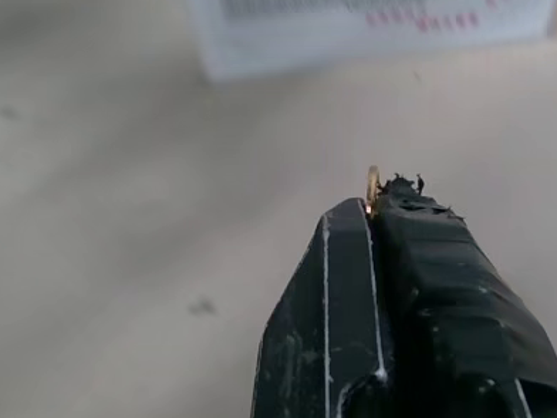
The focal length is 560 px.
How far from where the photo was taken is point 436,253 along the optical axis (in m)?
0.070

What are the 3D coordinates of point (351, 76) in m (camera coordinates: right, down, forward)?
(0.034, -0.061, 0.254)

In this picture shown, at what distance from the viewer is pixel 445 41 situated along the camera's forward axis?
0.822 feet

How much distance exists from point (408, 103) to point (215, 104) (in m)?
0.087

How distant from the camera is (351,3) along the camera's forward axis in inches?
9.15

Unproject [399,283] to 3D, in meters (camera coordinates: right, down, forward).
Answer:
(0.015, 0.009, 0.068)

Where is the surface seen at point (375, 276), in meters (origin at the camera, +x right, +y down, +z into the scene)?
(0.012, 0.008, 0.070)

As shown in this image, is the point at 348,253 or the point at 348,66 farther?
the point at 348,66

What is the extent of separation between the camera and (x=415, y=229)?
7.6 cm

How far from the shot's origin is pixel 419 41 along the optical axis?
0.250m

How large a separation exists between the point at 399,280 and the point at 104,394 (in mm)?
142

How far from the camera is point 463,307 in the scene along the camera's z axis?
0.205 ft

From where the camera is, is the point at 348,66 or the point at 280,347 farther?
the point at 348,66

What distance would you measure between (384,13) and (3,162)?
17.8 centimetres

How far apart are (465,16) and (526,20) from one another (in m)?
0.029

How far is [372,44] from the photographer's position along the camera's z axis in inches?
9.86

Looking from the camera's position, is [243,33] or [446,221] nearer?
[446,221]

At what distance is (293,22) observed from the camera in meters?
0.239

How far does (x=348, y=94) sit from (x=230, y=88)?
0.181 feet

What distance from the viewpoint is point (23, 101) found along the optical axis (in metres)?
0.268

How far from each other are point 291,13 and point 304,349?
0.656 ft
